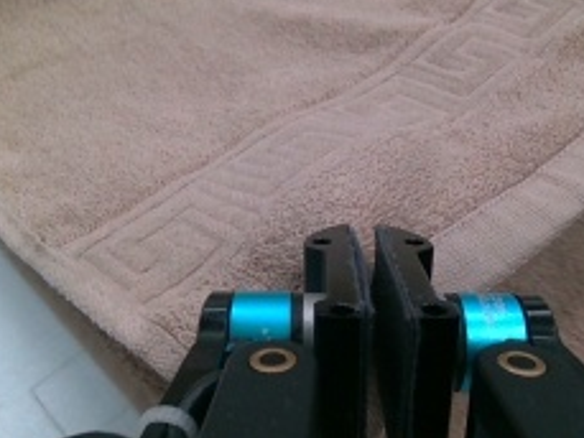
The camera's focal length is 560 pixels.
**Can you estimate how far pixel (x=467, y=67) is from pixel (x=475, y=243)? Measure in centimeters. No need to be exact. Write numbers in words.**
Ten centimetres

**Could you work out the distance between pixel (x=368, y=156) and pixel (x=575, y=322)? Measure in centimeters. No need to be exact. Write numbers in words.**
Nine centimetres

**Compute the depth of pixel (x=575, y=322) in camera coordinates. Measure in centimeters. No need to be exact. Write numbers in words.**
Eighteen centimetres

